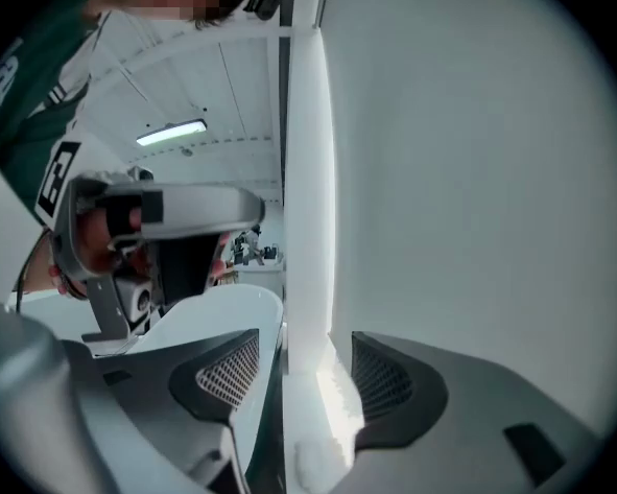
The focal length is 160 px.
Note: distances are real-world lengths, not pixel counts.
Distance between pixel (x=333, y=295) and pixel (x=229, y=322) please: ~0.678 m
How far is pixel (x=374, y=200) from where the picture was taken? ~0.332 m
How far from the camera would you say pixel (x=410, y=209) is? ~0.227 m
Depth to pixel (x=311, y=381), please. ~0.491 m
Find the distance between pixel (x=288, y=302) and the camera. ~0.548 m
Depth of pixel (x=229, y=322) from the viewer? ~0.827 m
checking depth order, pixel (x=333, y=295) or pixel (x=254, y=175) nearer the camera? Pixel (x=333, y=295)
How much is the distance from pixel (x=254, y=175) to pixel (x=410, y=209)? ~4.048 m
